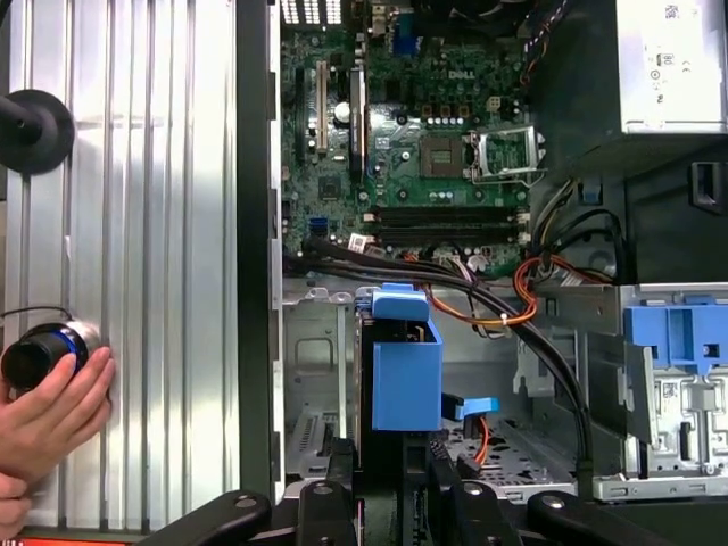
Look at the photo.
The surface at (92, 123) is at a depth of 17 inches.
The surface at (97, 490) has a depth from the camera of 17 inches.
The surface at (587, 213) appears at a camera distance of 16 inches.
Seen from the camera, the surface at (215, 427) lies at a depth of 17 inches.
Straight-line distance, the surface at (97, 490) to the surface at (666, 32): 24 inches.
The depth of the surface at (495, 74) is 18 inches.
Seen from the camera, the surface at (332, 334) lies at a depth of 18 inches.
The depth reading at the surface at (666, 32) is 12 inches.
